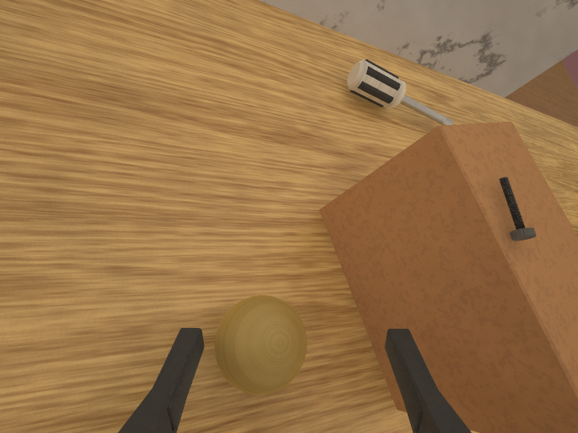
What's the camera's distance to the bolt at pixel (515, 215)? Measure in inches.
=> About 4.3 in
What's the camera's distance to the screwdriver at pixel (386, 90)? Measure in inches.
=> About 9.5 in
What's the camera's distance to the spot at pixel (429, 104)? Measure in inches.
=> About 11.9 in
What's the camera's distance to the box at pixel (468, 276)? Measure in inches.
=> About 4.6 in
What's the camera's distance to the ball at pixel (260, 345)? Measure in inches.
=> About 4.4 in
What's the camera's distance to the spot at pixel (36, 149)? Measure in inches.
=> About 5.3 in
